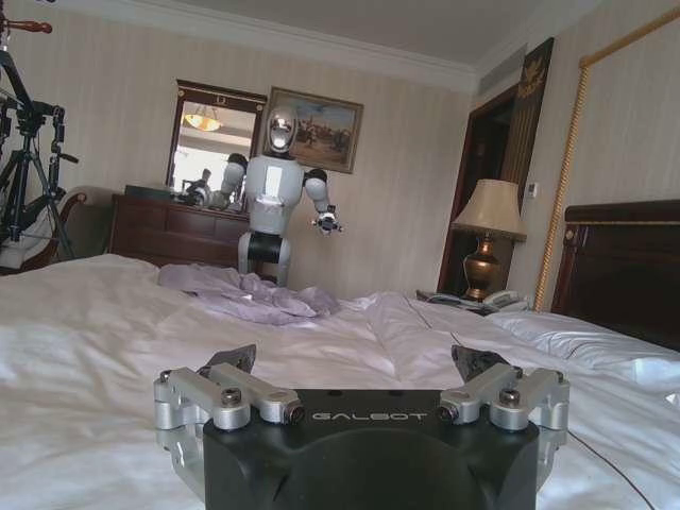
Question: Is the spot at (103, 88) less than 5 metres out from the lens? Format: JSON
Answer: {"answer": true}

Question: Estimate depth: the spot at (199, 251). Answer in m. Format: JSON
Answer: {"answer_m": 3.16}

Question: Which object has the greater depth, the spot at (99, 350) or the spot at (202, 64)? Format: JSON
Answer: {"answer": "spot at (202, 64)"}

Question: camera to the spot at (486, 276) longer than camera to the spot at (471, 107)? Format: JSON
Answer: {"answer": false}

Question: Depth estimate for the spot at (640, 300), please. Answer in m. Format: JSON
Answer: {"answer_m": 1.55}

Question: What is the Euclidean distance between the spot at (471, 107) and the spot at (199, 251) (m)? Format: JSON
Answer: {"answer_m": 2.66}

